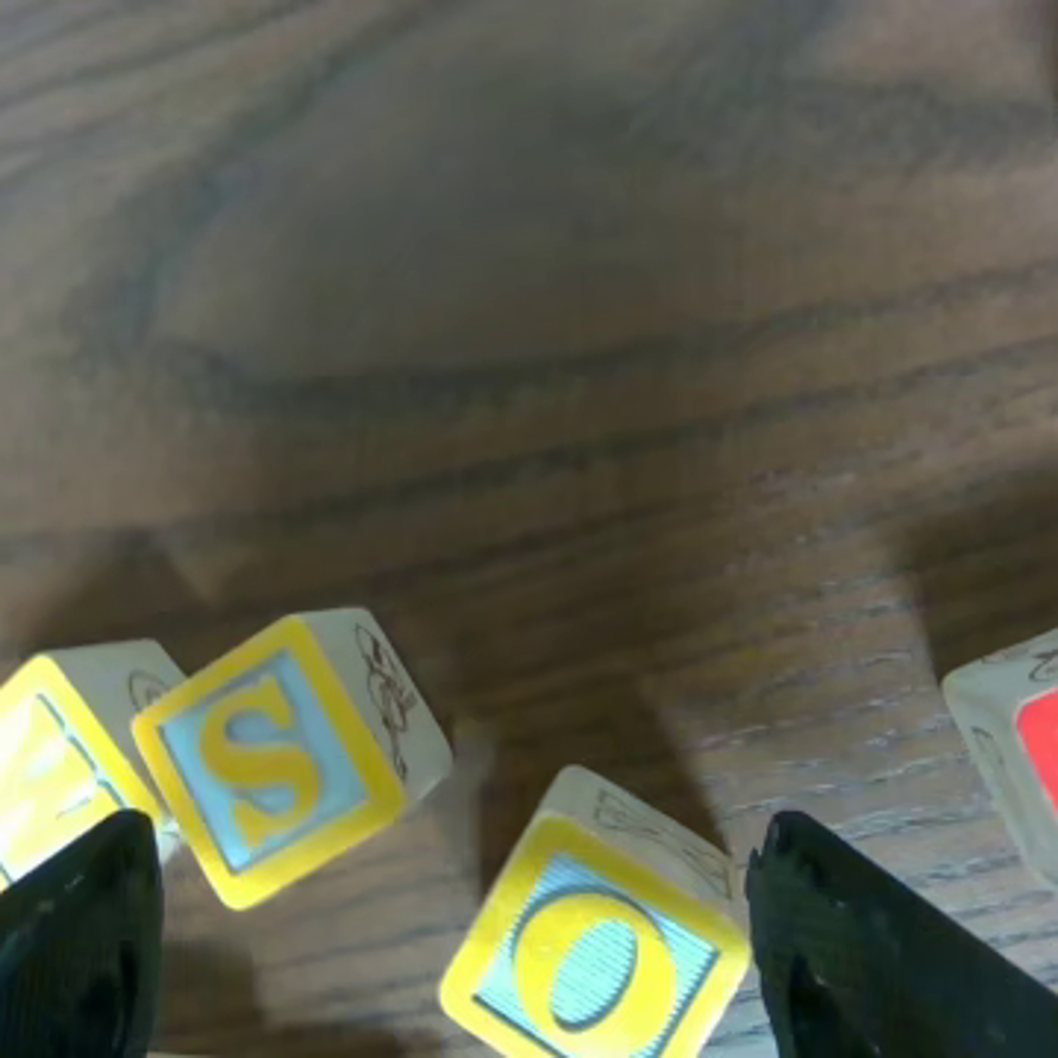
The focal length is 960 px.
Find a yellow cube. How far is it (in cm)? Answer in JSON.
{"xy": [24, 777], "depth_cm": 13.4}
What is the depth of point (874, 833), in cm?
13.7
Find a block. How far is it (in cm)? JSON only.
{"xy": [601, 959], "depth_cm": 11.5}
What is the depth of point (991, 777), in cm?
12.8
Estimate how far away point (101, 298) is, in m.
0.17
